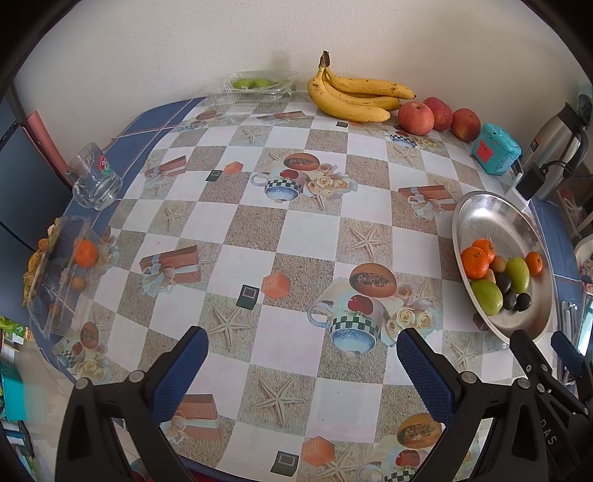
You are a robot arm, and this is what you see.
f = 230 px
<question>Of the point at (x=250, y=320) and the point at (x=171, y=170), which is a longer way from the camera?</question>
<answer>the point at (x=171, y=170)</answer>
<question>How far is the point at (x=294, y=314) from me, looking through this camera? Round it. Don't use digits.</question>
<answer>twenty-two centimetres</answer>
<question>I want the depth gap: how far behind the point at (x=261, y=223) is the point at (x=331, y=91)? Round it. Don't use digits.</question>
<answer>nine centimetres</answer>
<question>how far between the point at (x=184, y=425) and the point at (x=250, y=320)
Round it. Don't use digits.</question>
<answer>fourteen centimetres</answer>
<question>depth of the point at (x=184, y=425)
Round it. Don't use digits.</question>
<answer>seventeen centimetres</answer>
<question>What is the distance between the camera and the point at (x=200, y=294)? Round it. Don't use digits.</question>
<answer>twenty-four centimetres</answer>
